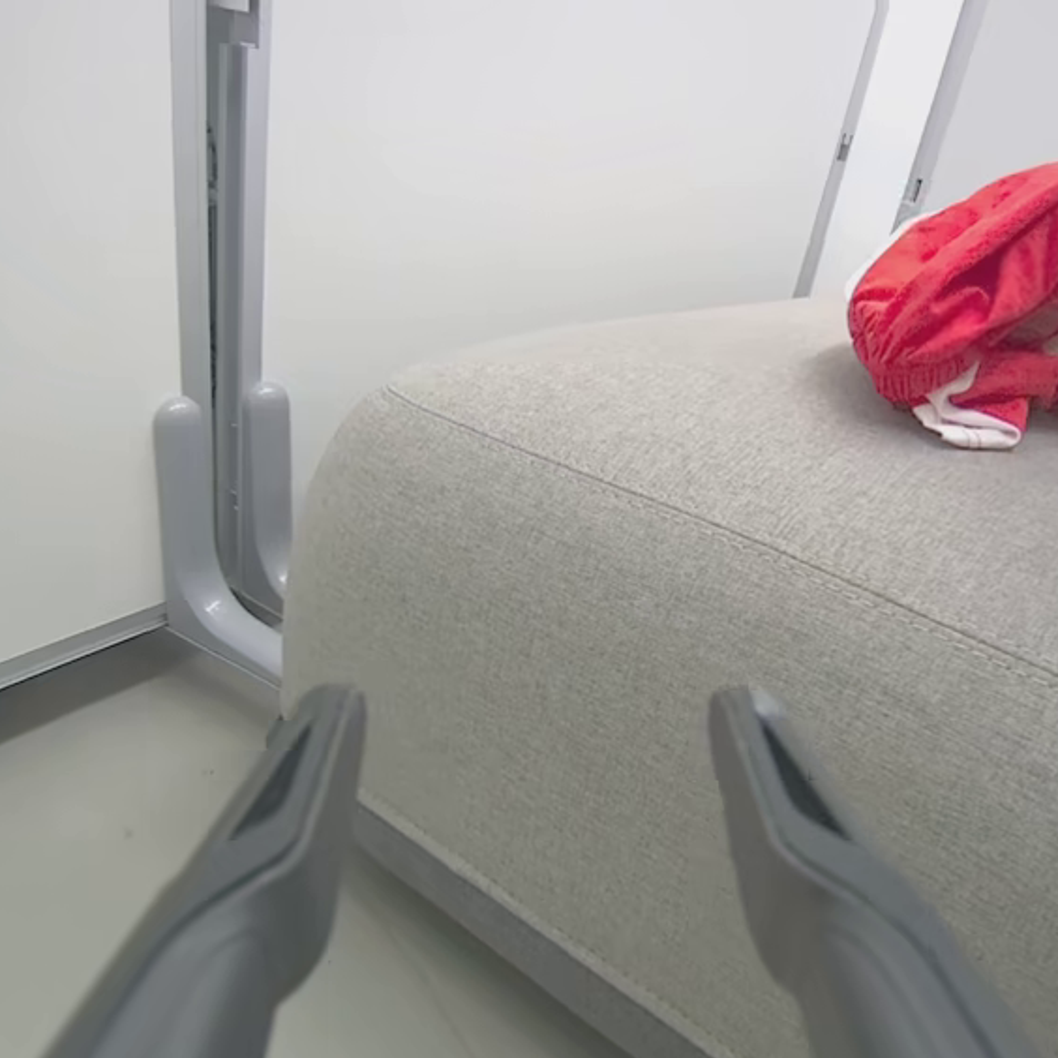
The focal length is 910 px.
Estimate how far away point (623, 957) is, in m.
0.416
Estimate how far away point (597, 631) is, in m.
0.371
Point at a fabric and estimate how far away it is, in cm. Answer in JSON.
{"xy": [1030, 306], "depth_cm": 37.3}
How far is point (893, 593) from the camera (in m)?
0.323
